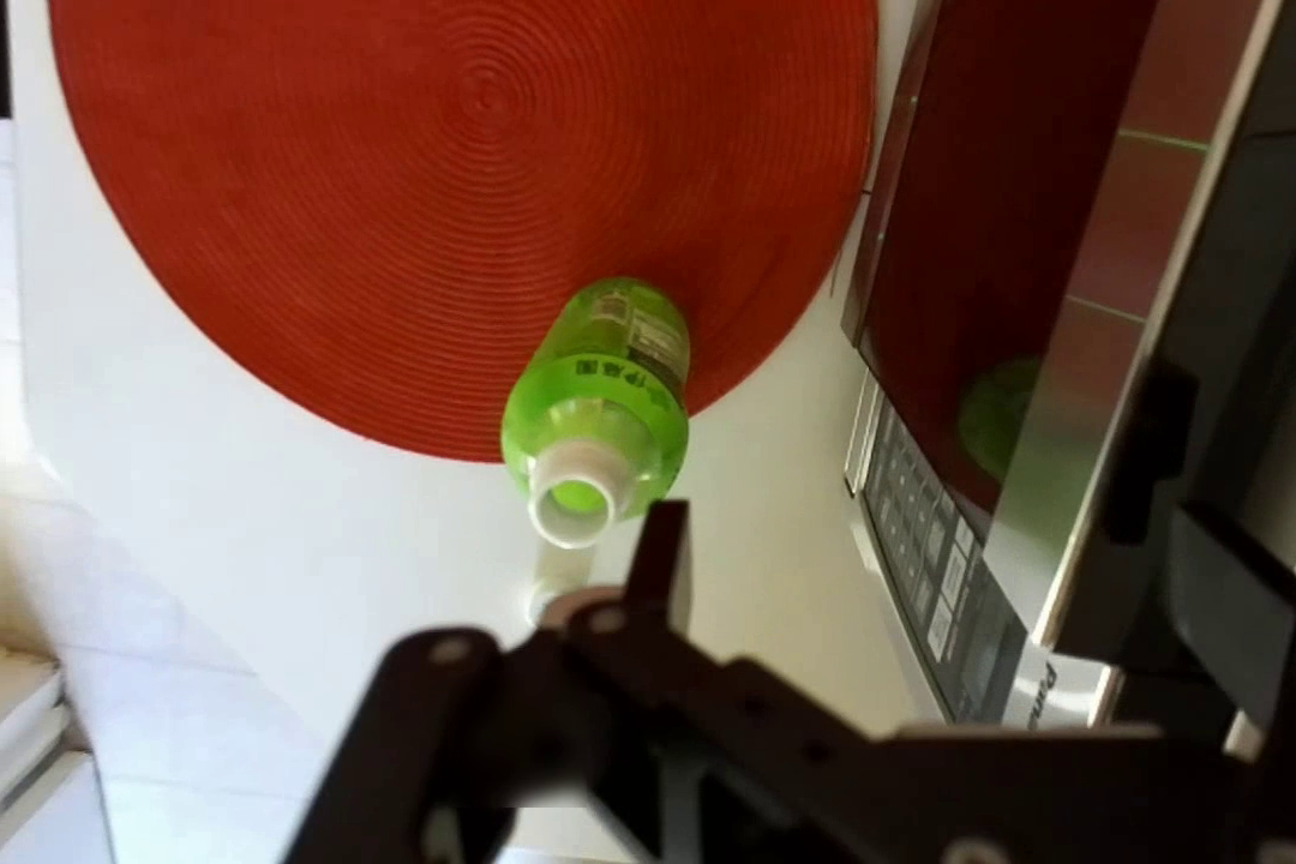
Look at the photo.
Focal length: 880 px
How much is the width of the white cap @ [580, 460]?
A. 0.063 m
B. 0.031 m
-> B. 0.031 m
